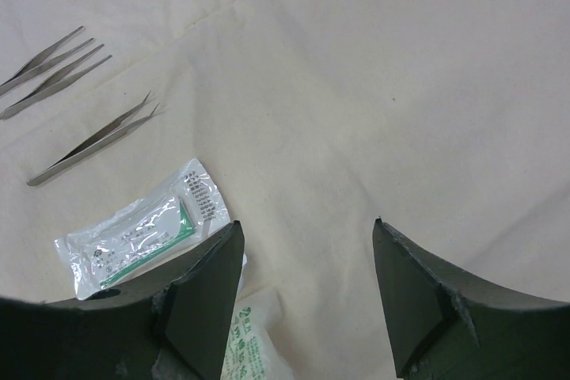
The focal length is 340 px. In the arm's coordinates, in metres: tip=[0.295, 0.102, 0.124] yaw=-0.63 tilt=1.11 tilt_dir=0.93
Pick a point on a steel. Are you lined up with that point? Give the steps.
Steel: at (52, 85)
Going straight down, the gripper lands at: (306, 246)
Error right in the picture ~ -0.214 m
Error up in the picture ~ 0.136 m
Picture right, in the arm's axes = (cos(yaw), sin(yaw)) = (cos(-0.63), sin(-0.63)) = (0.808, -0.589)
Picture up, in the arm's axes = (-sin(yaw), cos(yaw)) = (0.589, 0.808)
Move = error right * picture right + error up * picture up = -0.214 * (0.808, -0.589) + 0.136 * (0.589, 0.808) = (-0.093, 0.236) m
New position = tip + move = (0.295, 0.102) + (-0.093, 0.236) = (0.202, 0.338) m
Length of the move = sqrt((-0.093)**2 + 0.236**2) = 0.254 m
Lined up (within 0.02 m)? 0.254 >= 0.02, so no
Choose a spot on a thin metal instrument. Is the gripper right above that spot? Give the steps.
Thin metal instrument: at (111, 132)
Going straight down, the gripper lands at: (306, 246)
Error right in the picture ~ -0.159 m
Error up in the picture ~ 0.092 m
Picture right, in the arm's axes = (cos(yaw), sin(yaw)) = (cos(-0.63), sin(-0.63)) = (0.808, -0.589)
Picture up, in the arm's axes = (-sin(yaw), cos(yaw)) = (0.589, 0.808)
Move = error right * picture right + error up * picture up = -0.159 * (0.808, -0.589) + 0.092 * (0.589, 0.808) = (-0.074, 0.168) m
New position = tip + move = (0.295, 0.102) + (-0.074, 0.168) = (0.221, 0.270) m
Length of the move = sqrt((-0.074)**2 + 0.168**2) = 0.184 m
Lined up (within 0.02 m)? 0.184 >= 0.02, so no
